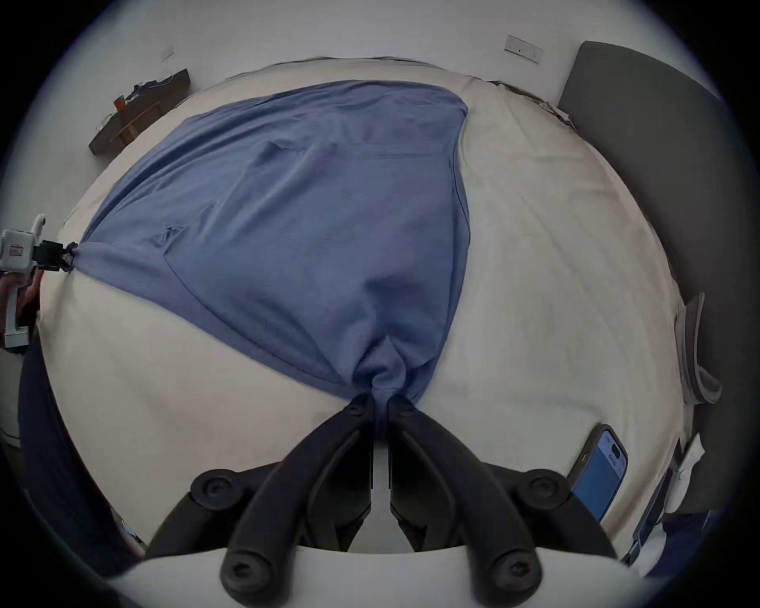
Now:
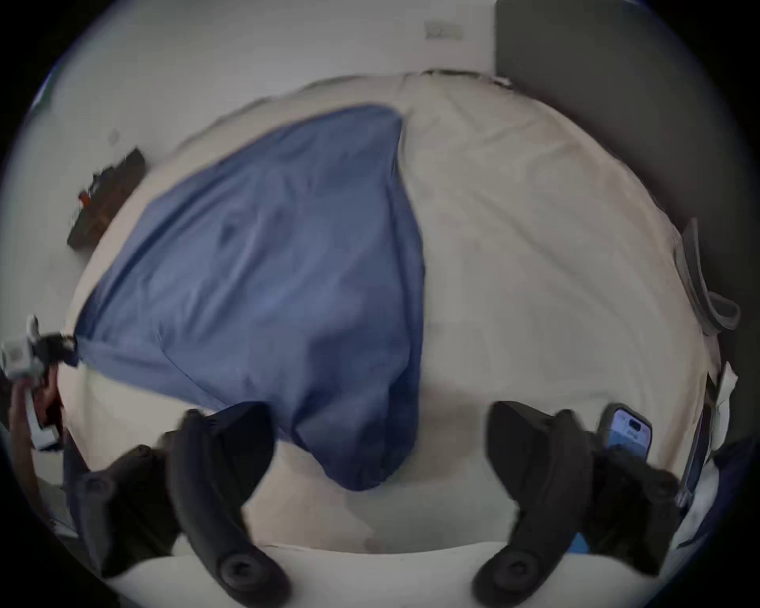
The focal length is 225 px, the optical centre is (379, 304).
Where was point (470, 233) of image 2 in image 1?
[512, 228]
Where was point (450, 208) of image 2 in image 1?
[498, 202]
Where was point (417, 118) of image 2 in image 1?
[478, 117]
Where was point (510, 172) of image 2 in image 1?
[554, 193]
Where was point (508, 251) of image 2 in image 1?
[541, 256]
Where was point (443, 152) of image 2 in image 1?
[499, 154]
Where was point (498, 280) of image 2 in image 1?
[528, 277]
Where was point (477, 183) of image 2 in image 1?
[524, 190]
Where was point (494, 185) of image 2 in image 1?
[539, 197]
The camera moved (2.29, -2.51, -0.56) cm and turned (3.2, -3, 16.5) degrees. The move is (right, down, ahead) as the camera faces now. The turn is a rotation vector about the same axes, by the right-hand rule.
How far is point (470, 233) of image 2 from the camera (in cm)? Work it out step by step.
Same point in image 1: (512, 228)
Lens distortion: too large to triangulate
Depth: about 15.2 cm
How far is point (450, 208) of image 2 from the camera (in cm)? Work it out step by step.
Same point in image 1: (498, 202)
Lens distortion: too large to triangulate
Depth: about 16.3 cm
